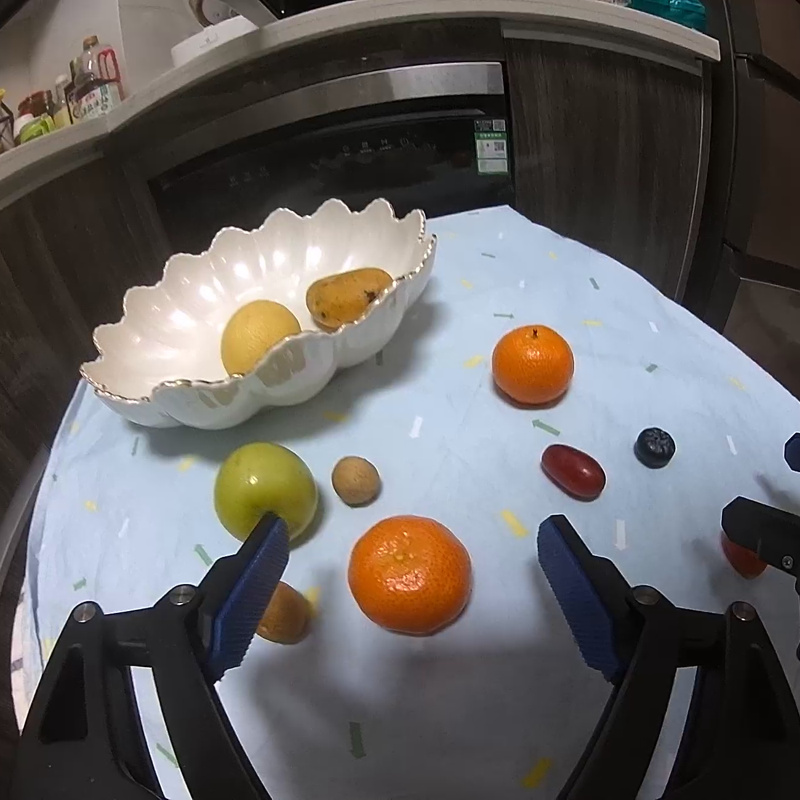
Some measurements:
If this photo were printed on clear film and viewed from the front, would the blueberry be on the right or left of the green apple?
Options: left | right
right
If a push sent the blueberry sliding toward the green apple, which direction would it head from the camera's viewpoint, left or right?
Options: right | left
left
If you stood behind the camera looking the way it points, which hand would be on the side of the white scalloped bowl at (171,320): right or left?
Options: left | right
left
If the yellow round fruit at (260,336) and the dark red fruit at (572,472) were swept leftward together in the camera's view, which of the yellow round fruit at (260,336) or the dark red fruit at (572,472) would be at the back, liable to be bumped from behind?
Options: the dark red fruit | the yellow round fruit
the dark red fruit
Would an on-camera flash light the green apple less strongly than the speckled mango-like fruit at (349,297)?
Options: no | yes
no
Suppose the lens is sharp at the distance of the blueberry. Is the speckled mango-like fruit at (349,297) blurry from being in front of the focus or behind the focus?
Options: in front of the focus | behind the focus
behind the focus
